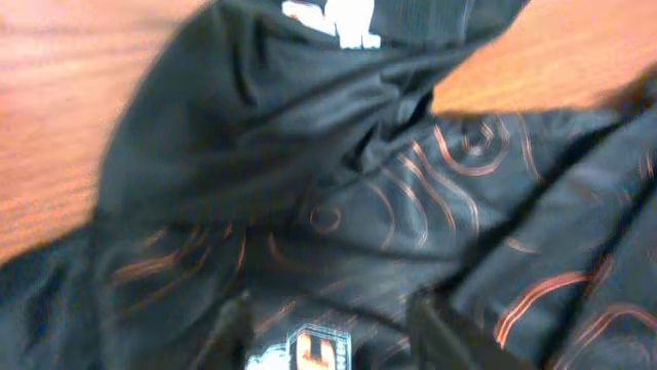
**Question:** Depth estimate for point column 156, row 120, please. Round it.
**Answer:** 0.17m

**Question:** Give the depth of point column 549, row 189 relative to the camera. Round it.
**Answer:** 0.19m

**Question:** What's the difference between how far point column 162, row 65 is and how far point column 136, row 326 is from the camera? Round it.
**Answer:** 0.03m

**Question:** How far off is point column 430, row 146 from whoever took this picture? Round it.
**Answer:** 0.19m

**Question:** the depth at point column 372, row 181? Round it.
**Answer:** 0.18m

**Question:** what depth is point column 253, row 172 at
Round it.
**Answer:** 0.17m

